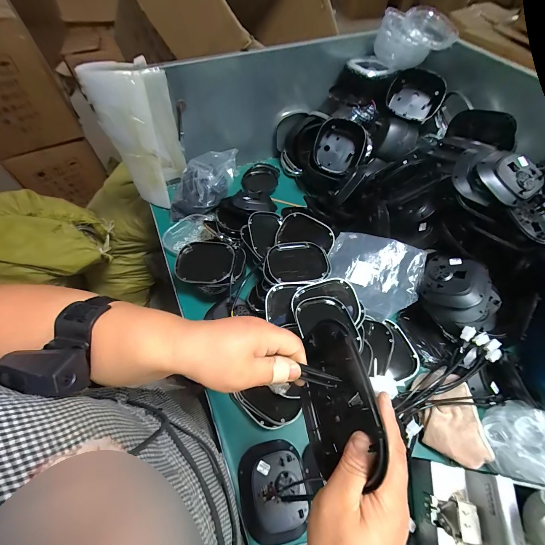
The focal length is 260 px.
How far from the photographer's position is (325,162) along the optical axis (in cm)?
82.5

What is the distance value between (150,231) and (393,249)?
37.67 inches

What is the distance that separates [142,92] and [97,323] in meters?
0.672

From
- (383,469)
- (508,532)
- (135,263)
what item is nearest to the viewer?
(383,469)

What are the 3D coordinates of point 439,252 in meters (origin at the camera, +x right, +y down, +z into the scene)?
(0.384, -0.046, 0.596)

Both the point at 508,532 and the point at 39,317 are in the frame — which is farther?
the point at 508,532

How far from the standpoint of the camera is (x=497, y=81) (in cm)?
72.1

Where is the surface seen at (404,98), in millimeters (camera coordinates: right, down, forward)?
(410, -540, 806)

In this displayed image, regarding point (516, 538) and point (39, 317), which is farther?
point (516, 538)

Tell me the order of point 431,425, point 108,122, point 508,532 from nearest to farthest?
point 508,532 < point 431,425 < point 108,122

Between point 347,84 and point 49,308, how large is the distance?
3.110 ft

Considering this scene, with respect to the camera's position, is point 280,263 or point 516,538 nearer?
point 516,538

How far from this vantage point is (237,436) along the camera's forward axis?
0.530 metres

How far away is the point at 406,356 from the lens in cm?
58.9

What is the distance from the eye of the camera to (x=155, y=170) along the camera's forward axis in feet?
2.530

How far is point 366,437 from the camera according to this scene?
0.205 m

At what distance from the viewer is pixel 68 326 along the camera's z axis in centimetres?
23.8

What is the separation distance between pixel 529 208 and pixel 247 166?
79.6 centimetres

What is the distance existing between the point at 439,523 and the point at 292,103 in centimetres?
106.7

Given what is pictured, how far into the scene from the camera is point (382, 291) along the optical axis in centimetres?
61.3

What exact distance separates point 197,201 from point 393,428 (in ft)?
2.342

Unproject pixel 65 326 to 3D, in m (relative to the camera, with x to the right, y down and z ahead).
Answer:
(-0.190, 0.049, 0.238)

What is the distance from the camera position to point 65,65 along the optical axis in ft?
6.298
